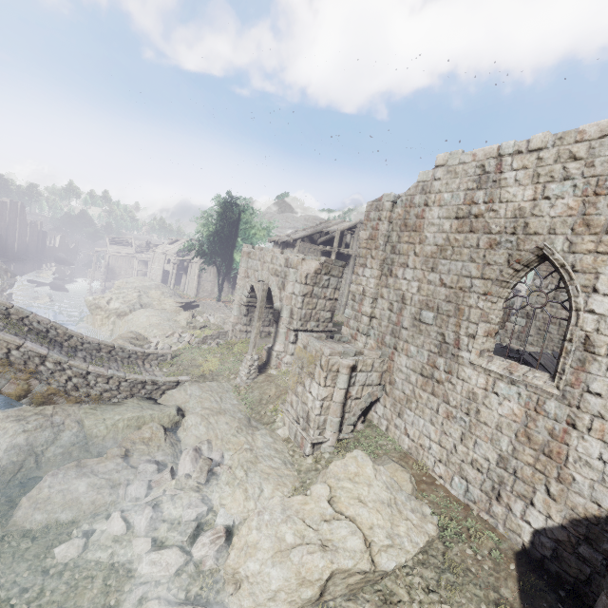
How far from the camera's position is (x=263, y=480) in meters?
8.94

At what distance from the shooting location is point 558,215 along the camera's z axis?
23.3ft

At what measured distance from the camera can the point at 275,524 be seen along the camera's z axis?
6.22 m

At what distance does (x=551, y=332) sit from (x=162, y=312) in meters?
27.4

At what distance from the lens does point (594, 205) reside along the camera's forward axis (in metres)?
6.57

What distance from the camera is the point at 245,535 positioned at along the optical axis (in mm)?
6238

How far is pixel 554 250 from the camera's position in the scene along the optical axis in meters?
7.10

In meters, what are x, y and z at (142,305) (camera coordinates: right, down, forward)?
(-15.33, 0.13, 28.77)

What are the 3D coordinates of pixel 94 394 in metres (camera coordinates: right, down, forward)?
(-8.39, 3.63, 12.18)

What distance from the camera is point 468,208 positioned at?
8.95 m

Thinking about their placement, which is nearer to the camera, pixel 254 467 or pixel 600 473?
pixel 600 473

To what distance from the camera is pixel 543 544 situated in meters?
6.72

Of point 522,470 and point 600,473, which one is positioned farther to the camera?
point 522,470

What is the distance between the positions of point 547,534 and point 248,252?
18006 mm

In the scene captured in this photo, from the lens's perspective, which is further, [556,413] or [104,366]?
[104,366]

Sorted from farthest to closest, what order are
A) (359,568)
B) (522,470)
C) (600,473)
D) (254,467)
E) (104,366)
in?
1. (104,366)
2. (254,467)
3. (522,470)
4. (600,473)
5. (359,568)

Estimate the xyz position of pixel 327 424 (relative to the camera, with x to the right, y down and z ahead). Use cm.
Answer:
(78, 402, 1018)

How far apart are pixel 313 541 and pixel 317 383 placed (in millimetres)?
4514

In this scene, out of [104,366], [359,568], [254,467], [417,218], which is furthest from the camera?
[104,366]

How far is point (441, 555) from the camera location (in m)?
7.00

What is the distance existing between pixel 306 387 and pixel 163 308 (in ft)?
76.7

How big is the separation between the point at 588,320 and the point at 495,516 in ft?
17.1

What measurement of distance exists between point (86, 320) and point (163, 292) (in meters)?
8.23
